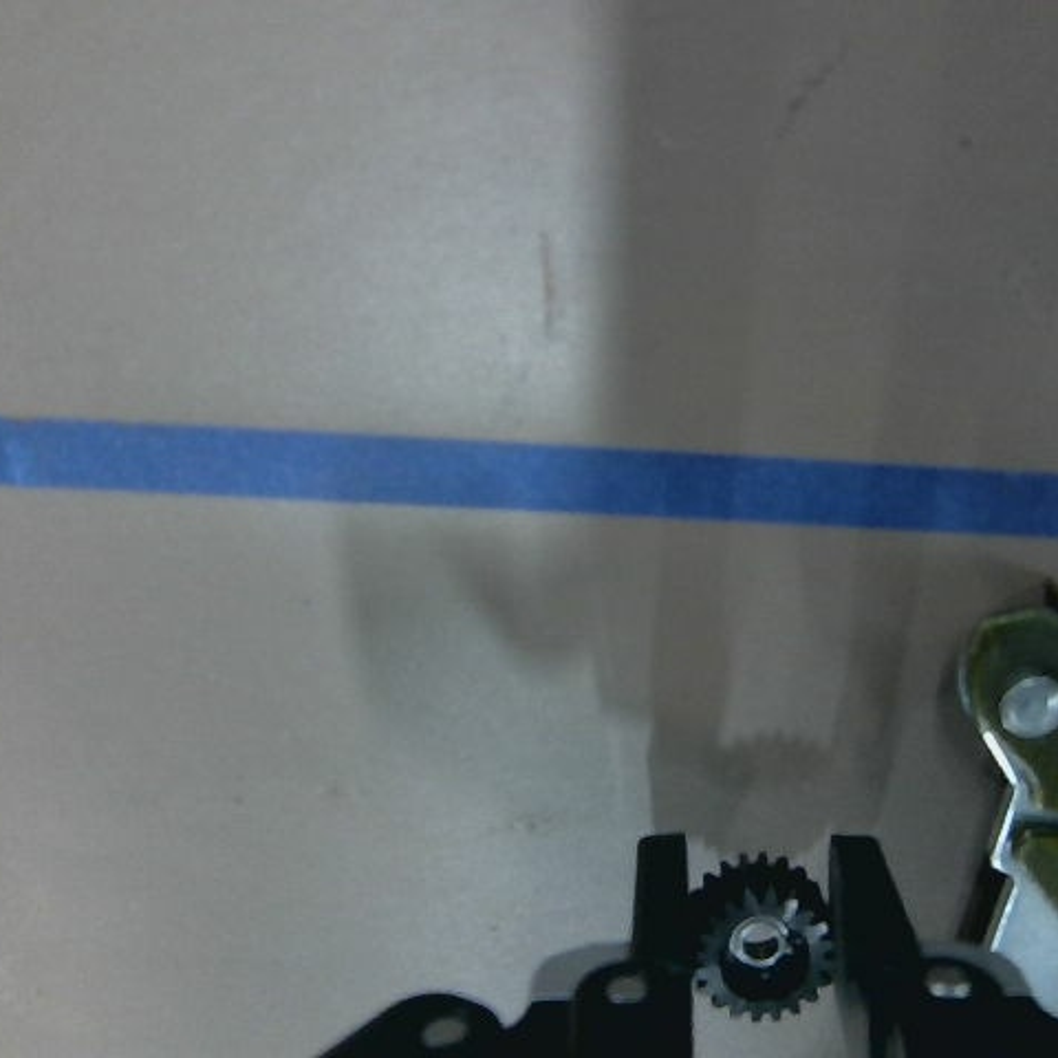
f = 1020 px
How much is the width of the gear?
The gear measures 18 mm across.
